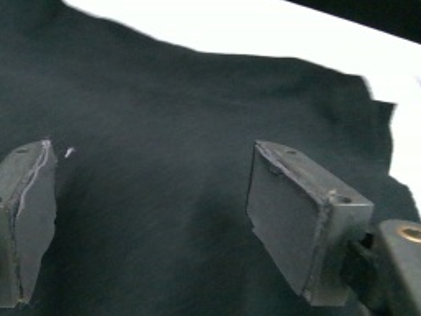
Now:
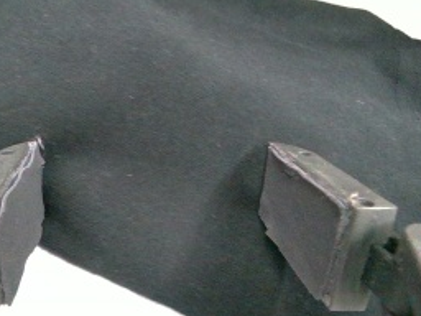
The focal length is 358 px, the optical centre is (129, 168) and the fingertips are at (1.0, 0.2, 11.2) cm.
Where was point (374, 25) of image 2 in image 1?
[306, 69]
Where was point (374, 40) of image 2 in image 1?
[309, 83]
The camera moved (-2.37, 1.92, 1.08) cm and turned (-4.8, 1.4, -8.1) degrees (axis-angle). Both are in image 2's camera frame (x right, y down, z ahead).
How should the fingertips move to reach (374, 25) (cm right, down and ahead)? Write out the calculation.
Match in image 1: (306, 69)
Lens distortion: small
Without the rotation = (306, 69) rotated by (4.8, -1.4, 8.1) degrees = (314, 63)
Parallax in x = 314 - 374 = -60 px
Pixels from centre = 314 - 129 = 185 px
Depth = (focal length * move right - pixels from centre * move ahead) / parallax = (358 * (-2.37) - 185 * 1.08) / (-60) = (-848.46 - 199.8) / (-60) = -1048.26 / (-60) = 17.5 cm
Right of the camera ~ 12.1 cm
Down from the camera ~ -7.1 cm
From the fingertips = (right, down, depth) - fingertips = (12.1, -7.1, 17.5) - (1.0, 0.2, 11.2) = (11.1, -7.3, 6.3) cm
Would closing now pinch that exact spot? no
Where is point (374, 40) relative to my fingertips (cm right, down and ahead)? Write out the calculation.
Match in image 1: (309, 83)
Lens distortion: small
Without the rotation = (309, 83) rotated by (4.8, -1.4, 8.1) degrees = (314, 78)
Parallax in x = 314 - 374 = -60 px
Pixels from centre = 314 - 129 = 185 px
Depth = (focal length * move right - pixels from centre * move ahead) / parallax = (358 * (-2.37) - 185 * 1.08) / (-60) = (-848.46 - 199.8) / (-60) = -1048.26 / (-60) = 17.5 cm
Right of the camera = (x - centre x) * depth / focal length = (374 - 129) * 17.5 / 358 = 12.0 cm
Down from the camera = (y - centre y) * depth / focal length = (40 - 168) * 17.5 / 358 = -6.3 cm
From the fingertips = (right, down, depth) - fingertips = (12.0, -6.3, 17.5) - (1.0, 0.2, 11.2) = (11.0, -6.5, 6.3) cm
Would closing now pinch that exact spot? no
